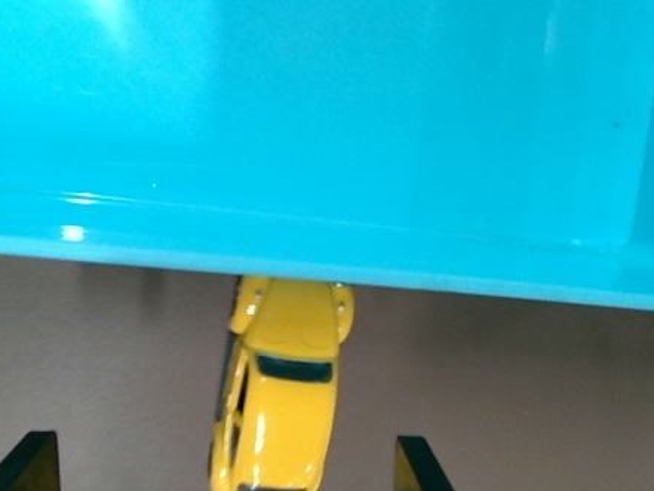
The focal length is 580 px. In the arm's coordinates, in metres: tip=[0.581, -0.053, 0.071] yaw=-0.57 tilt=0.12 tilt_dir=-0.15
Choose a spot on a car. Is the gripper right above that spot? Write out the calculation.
Car: pixel (276, 410)
Going straight down, the gripper lands at: (222, 372)
Gap right in the picture: about 0.020 m
Gap up in the picture: about -0.010 m
Picture right, in the arm's axes = (cos(yaw), sin(yaw)) = (cos(-0.57), sin(-0.57)) = (0.842, -0.540)
Picture up, in the arm's axes = (-sin(yaw), cos(yaw)) = (0.540, 0.842)
Move = gap right * picture right + gap up * picture up = 0.020 * (0.842, -0.540) + (-0.010) * (0.540, 0.842) = (0.011, -0.019) m
Goal = tip + move = (0.581, -0.053) + (0.011, -0.019) = (0.592, -0.072) m
Length of the move = sqrt(0.011^2 + (-0.019)^2) = 0.022 m
Lined up (within 0.02 m)? 0.022 >= 0.02, so no
